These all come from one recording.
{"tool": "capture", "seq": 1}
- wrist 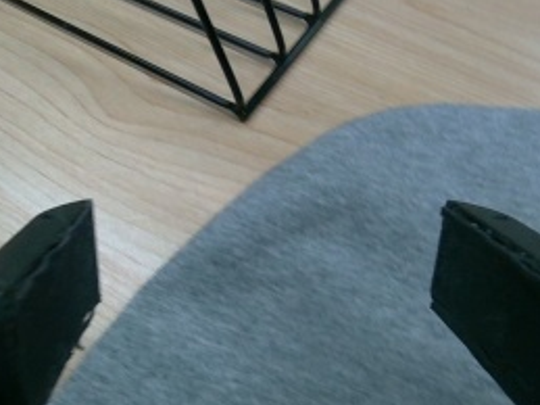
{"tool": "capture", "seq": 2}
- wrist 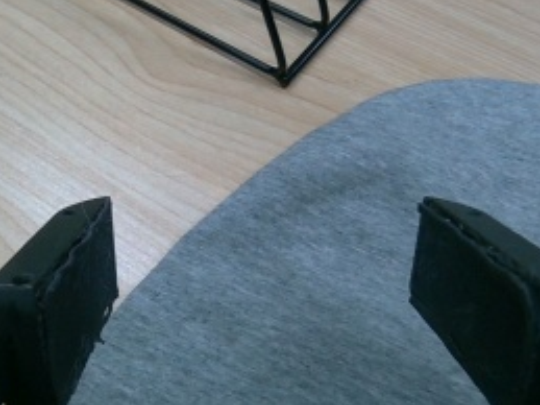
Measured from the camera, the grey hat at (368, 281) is 144 millimeters away.
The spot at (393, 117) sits 167 millimeters from the camera.
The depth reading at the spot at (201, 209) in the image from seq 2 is 153 millimeters.
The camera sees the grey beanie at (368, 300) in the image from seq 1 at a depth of 146 millimeters.
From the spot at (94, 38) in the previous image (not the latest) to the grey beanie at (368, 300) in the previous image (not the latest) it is 156 millimeters.
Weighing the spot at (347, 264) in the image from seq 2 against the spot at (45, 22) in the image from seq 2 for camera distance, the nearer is the spot at (347, 264) in the image from seq 2.
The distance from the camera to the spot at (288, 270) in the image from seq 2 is 143 millimeters.
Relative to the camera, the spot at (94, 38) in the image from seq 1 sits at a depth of 192 millimeters.
